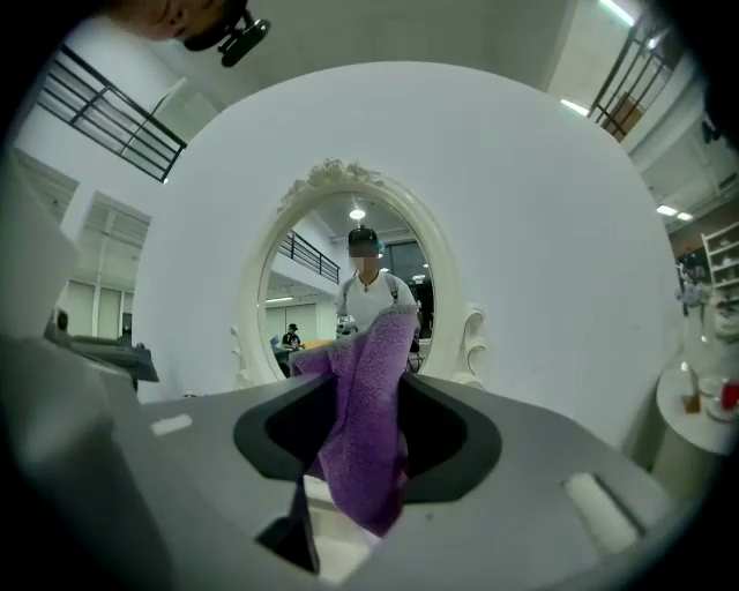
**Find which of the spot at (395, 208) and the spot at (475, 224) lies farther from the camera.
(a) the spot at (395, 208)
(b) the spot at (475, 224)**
(a)

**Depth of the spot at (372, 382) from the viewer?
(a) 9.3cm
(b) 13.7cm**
(a)

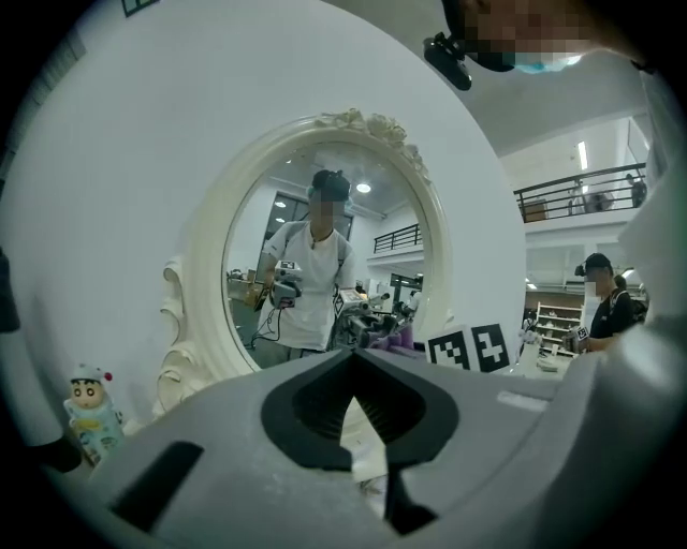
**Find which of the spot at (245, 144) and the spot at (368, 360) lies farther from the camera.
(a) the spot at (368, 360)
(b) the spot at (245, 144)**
(b)

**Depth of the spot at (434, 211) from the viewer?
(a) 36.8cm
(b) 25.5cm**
(a)

